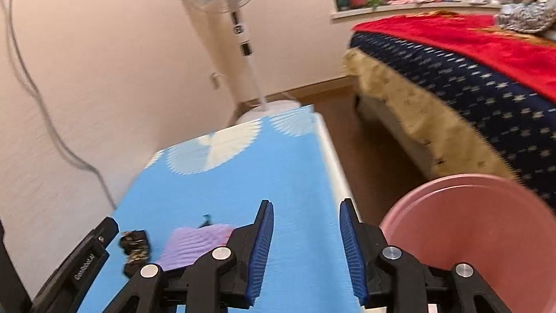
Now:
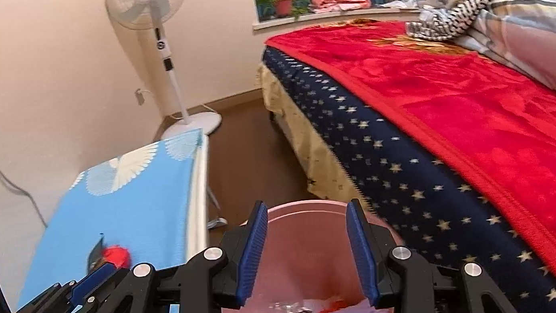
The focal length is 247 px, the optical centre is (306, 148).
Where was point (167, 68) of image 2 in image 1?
[245, 53]
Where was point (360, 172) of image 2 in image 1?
[511, 145]
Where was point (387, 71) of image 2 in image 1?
[515, 54]
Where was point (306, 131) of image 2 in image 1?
[431, 111]
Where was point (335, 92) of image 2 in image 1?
[476, 69]
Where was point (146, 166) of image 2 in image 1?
[250, 142]
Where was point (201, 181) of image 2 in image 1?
[332, 157]
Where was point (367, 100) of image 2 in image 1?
[515, 77]
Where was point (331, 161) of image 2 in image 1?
[471, 137]
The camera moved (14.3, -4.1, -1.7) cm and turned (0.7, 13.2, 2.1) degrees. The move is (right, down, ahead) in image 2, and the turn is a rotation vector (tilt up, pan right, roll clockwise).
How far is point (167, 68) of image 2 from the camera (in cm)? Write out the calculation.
In image 1: (245, 53)
Lens distortion: too large to triangulate
Depth ≈ 114.8 cm
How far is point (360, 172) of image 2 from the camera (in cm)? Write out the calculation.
In image 1: (511, 145)
Lens distortion: too large to triangulate
Depth ≈ 31.9 cm
